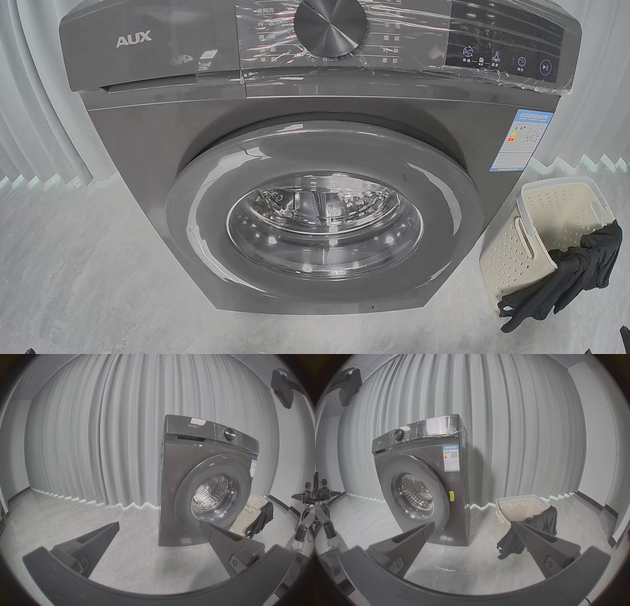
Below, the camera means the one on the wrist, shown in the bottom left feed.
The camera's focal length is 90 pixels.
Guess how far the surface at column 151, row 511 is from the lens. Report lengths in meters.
0.998 meters
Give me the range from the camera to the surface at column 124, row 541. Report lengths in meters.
0.591 meters
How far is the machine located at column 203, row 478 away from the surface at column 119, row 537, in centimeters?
78.5 centimeters
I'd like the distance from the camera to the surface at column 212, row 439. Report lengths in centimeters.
30.1 centimeters
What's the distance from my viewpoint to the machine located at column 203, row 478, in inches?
13.7 inches
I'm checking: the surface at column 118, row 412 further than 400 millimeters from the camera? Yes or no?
yes
